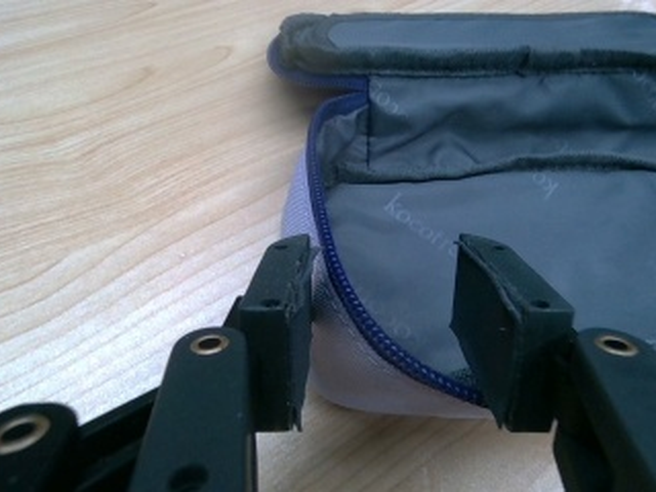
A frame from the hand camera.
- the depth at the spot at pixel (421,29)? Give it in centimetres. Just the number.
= 18.9
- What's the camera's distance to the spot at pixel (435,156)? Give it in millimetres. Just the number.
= 185
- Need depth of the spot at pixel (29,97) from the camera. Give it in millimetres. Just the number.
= 209
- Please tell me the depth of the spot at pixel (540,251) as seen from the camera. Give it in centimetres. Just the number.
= 16.0
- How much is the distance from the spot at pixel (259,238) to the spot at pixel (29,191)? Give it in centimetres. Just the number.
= 9.4
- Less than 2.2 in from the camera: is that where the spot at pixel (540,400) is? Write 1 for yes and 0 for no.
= 0
